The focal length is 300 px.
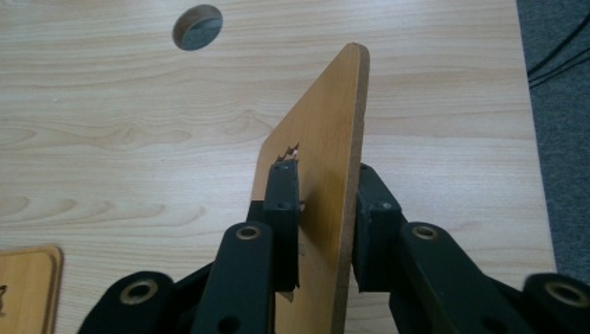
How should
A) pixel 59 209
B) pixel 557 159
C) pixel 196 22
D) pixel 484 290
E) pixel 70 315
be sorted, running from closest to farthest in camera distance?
1. pixel 484 290
2. pixel 70 315
3. pixel 59 209
4. pixel 196 22
5. pixel 557 159

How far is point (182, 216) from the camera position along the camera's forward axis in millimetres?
220

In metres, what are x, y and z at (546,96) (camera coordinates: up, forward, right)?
(0.189, 0.810, 0.680)

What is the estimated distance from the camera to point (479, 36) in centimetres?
20.6

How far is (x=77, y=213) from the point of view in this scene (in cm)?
24.2

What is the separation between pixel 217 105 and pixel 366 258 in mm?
197

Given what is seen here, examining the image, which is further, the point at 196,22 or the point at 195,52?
the point at 196,22

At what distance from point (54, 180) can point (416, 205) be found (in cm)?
28.9

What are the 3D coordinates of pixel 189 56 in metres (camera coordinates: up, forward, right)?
(0.096, 0.261, -0.090)

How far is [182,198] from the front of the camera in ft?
0.73

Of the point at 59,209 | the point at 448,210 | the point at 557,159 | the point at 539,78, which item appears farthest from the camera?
the point at 539,78

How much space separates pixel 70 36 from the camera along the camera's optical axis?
1.000 ft

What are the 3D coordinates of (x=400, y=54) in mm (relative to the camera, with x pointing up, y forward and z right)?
(80, 216, 76)

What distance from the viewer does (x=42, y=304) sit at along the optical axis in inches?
8.58

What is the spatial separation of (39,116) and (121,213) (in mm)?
145

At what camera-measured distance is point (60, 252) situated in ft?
0.77

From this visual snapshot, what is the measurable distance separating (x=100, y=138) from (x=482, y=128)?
0.959ft

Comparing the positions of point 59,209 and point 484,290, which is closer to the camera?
point 484,290

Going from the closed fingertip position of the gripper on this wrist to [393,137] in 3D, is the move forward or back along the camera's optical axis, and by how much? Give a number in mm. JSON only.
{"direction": "forward", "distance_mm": 89}

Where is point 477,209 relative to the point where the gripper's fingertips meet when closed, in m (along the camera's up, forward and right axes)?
(-0.019, 0.065, 0.100)

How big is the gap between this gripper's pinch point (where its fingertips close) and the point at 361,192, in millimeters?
34

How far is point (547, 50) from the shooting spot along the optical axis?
2.758ft

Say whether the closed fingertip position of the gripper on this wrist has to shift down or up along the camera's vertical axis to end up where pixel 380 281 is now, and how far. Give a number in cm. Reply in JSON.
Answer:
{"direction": "down", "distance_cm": 2.3}

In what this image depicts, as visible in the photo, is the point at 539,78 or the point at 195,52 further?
the point at 539,78

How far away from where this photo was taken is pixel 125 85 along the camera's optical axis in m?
0.27

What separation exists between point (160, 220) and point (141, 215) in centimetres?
1.8

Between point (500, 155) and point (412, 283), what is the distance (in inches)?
6.32
